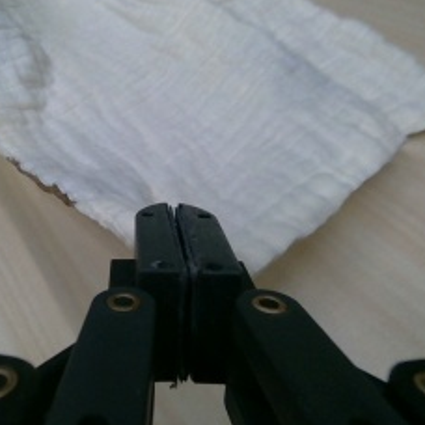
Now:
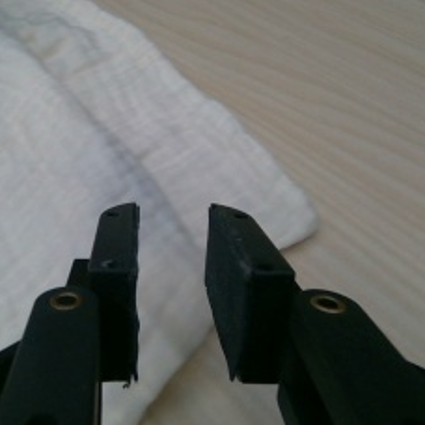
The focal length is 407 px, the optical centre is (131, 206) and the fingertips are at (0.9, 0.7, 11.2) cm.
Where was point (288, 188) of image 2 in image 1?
out of view
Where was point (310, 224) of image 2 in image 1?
out of view
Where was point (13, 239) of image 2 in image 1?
[195, 112]
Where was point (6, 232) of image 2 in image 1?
[187, 108]
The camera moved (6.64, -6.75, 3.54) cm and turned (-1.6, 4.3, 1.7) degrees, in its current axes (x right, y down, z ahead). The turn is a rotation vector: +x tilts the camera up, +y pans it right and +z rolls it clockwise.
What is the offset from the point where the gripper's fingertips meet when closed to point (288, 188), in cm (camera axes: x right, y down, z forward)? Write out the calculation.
In image 1: out of view, so can't triangulate
Estimated depth ~ 18.4 cm
Right of the camera = (x - centre x) * depth / focal length = (288 - 131) * 18.4 / 407 = 7.1 cm
Down from the camera = (y - centre y) * depth / focal length = (188 - 206) * 18.4 / 407 = -0.8 cm
From the fingertips = (right, down, depth) - fingertips = (7.1, -0.8, 18.4) - (0.9, 0.7, 11.2) = (6.2, -1.5, 7.2) cm
Between the fingers? no
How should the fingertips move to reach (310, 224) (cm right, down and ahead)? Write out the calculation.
In image 1: out of view, so can't triangulate
Estimated depth ~ 17.3 cm
Right of the camera = (x - centre x) * depth / focal length = (310 - 131) * 17.3 / 407 = 7.6 cm
Down from the camera = (y - centre y) * depth / focal length = (224 - 206) * 17.3 / 407 = 0.8 cm
From the fingertips = (right, down, depth) - fingertips = (7.6, 0.8, 17.3) - (0.9, 0.7, 11.2) = (6.7, 0.1, 6.1) cm
Between the fingers? no
